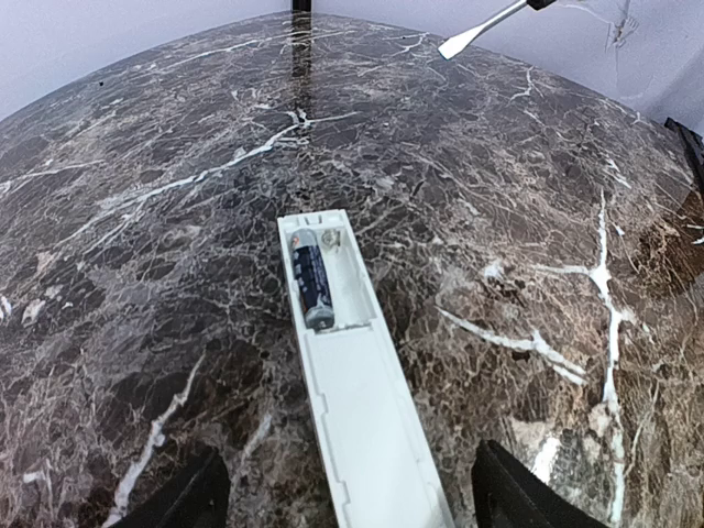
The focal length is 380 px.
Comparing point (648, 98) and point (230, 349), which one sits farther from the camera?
point (648, 98)

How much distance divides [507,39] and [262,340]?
61.4cm

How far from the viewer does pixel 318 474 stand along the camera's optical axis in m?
0.108

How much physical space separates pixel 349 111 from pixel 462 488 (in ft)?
0.859

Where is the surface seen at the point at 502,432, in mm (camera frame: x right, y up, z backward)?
(57, -59, -117)

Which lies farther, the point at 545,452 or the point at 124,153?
the point at 124,153

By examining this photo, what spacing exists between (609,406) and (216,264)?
18.3cm

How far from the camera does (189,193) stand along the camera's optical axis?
0.201 m

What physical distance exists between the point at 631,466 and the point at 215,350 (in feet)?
0.565

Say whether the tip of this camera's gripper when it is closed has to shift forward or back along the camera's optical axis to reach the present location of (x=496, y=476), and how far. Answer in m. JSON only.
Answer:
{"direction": "back", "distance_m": 0.022}

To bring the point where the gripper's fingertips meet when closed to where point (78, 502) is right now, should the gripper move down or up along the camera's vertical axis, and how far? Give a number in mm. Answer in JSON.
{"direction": "down", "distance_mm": 27}

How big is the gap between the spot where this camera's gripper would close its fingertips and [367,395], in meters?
0.021

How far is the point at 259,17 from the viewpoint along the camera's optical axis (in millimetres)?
567

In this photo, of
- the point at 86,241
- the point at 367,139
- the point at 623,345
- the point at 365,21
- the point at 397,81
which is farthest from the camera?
the point at 365,21

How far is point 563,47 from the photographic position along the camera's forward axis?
454 mm

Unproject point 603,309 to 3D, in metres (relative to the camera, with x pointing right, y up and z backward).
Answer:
(0.129, -0.022, -0.156)

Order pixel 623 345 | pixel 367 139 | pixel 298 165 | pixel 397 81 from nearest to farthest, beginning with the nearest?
pixel 623 345, pixel 298 165, pixel 367 139, pixel 397 81

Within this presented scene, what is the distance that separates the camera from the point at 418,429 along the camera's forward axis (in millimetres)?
98

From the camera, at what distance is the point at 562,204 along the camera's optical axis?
212 mm

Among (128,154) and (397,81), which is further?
(397,81)

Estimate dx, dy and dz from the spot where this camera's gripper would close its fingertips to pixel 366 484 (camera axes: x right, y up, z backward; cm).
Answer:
(0.4, -0.3, 0.6)

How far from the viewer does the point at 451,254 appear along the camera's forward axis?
17.6 cm

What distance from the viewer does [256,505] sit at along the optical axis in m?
0.099

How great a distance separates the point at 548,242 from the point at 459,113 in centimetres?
15.6

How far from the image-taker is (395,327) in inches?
5.81

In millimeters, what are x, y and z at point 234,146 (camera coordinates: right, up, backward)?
(-72, 79, -236)

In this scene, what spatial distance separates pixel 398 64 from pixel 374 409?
1.255ft
